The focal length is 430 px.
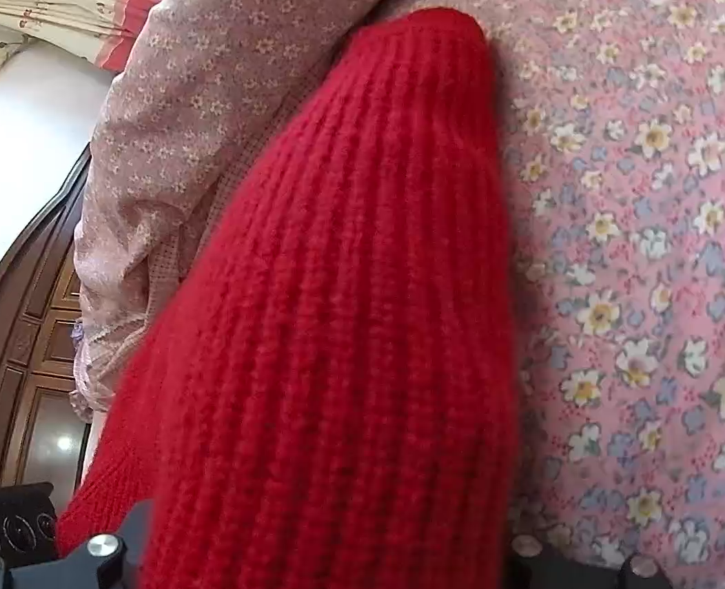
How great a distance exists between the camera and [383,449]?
2.35 inches

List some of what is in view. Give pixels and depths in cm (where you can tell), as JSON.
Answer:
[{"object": "curtained window", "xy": [69, 1]}, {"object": "ribbed red knit", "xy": [331, 366], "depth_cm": 6.4}, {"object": "dark wooden headboard", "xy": [21, 352], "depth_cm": 109.6}]

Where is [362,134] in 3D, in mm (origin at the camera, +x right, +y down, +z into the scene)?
(1, -35, 88)

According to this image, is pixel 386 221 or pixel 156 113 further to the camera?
pixel 156 113

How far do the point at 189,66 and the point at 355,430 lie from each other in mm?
300

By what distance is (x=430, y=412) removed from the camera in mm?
63

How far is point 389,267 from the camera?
7.3cm

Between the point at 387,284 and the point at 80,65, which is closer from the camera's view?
the point at 387,284

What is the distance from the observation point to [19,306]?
116.1cm

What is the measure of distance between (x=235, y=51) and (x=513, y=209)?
23.4cm

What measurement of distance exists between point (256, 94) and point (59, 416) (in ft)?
4.060

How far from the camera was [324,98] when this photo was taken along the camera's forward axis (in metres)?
0.103

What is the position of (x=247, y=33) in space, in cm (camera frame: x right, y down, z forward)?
(-7.2, -18.4, 24.4)

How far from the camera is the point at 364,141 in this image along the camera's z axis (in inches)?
3.42

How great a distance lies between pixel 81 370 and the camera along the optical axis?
33.04 inches

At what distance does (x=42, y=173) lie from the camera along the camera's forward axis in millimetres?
1460

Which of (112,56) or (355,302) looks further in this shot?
(112,56)

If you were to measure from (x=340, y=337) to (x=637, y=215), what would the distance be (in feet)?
0.260
